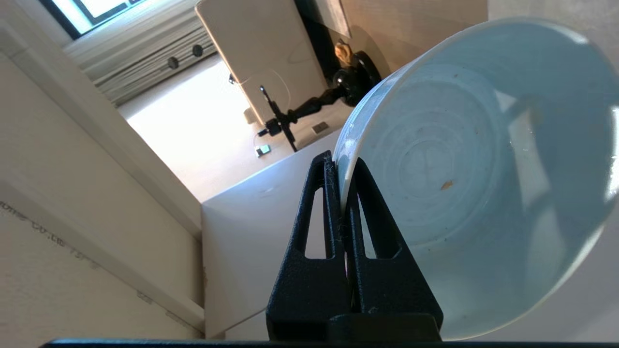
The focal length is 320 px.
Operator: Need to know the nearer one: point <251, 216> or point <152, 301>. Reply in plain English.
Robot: Pretty sure it's point <152, 301>.
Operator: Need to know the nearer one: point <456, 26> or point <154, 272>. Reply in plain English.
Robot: Pretty sure it's point <154, 272>.
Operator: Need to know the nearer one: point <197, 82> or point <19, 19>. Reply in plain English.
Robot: Pretty sure it's point <19, 19>.
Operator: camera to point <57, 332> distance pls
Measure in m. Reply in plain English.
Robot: The depth is 0.316m.
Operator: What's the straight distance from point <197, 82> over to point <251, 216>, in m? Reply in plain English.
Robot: I get 2.987m.
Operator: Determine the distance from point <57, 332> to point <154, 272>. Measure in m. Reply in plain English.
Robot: Around 0.180m, point to point.
